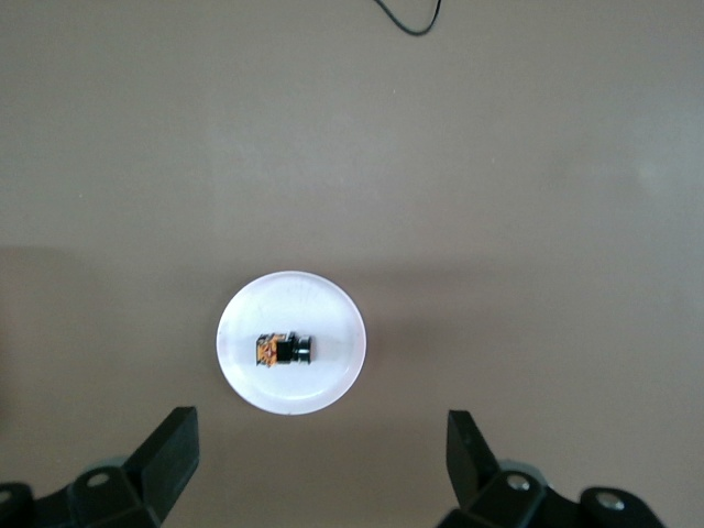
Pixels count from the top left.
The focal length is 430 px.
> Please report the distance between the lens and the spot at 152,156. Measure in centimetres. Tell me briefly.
The depth of the spot at 152,156 is 51 cm.
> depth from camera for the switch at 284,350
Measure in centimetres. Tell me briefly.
The camera is separated from the switch at 284,350 by 52 cm.
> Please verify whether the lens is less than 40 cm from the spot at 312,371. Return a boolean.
false
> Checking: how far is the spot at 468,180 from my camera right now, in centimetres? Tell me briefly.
From the lens, the spot at 468,180 is about 54 cm away.
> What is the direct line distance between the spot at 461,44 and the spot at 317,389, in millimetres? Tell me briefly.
The distance of the spot at 461,44 from the spot at 317,389 is about 469 mm.
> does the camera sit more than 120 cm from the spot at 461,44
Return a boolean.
false
